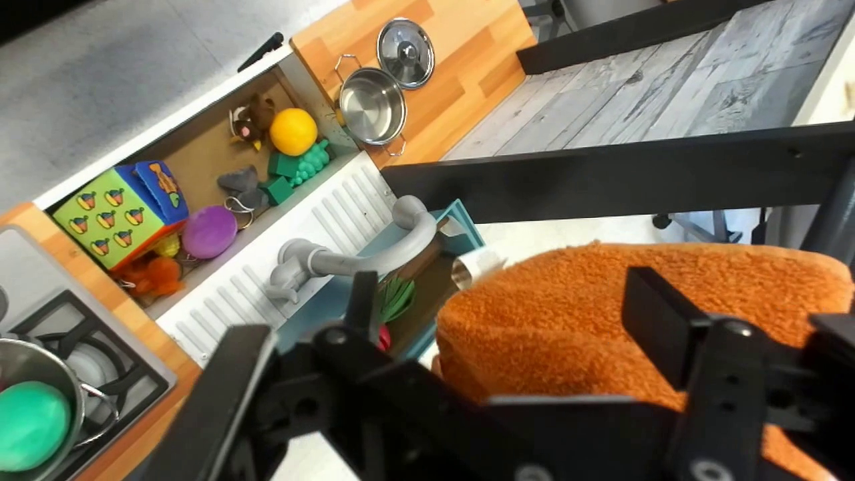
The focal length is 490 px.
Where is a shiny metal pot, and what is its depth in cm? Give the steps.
Pixel: (372, 104)
Edges: (339, 108), (405, 101)
Apparent size = sqrt((405 - 339)^2 + (108 - 101)^2) = 66 px
Real size: about 8.5 cm
Distance from the camera = focal length * real size / apparent size = 490 * 8.5 / 66 = 63.1 cm
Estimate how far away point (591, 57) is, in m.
0.703
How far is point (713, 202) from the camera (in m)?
0.355
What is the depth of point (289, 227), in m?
0.576
